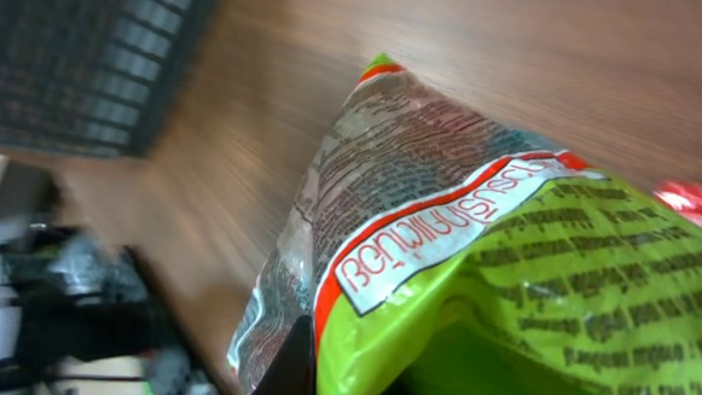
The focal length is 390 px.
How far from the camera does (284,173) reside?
41.4cm

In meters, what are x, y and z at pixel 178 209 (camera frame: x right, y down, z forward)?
(-0.233, 0.016, 0.517)

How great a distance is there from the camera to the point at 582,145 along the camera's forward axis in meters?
0.261

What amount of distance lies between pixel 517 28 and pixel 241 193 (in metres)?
0.320

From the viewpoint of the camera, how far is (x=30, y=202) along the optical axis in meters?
1.893

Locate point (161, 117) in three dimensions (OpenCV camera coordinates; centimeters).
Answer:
(-28.6, -12.0, 57.5)

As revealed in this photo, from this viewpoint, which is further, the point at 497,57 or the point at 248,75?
the point at 248,75

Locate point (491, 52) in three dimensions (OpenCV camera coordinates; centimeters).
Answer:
(11.0, -11.4, 30.8)

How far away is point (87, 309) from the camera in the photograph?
36.9 centimetres

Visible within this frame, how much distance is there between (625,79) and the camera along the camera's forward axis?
25.4 centimetres

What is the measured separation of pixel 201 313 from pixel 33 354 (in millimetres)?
159

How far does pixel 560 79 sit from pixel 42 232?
250.0 cm

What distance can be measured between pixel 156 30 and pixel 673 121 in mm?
562

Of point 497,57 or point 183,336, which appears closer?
point 497,57

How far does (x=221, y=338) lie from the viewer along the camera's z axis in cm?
42.4

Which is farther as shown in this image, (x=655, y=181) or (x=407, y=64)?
(x=407, y=64)

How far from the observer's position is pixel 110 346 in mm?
380

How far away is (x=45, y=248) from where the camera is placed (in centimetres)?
201.8

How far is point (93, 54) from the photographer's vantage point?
0.471 m

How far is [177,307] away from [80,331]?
12.9 cm

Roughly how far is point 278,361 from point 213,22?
592mm

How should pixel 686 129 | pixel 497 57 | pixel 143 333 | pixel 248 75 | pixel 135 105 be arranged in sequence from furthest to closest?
pixel 135 105 > pixel 248 75 > pixel 143 333 > pixel 497 57 > pixel 686 129

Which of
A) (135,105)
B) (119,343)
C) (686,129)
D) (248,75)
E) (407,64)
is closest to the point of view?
(686,129)
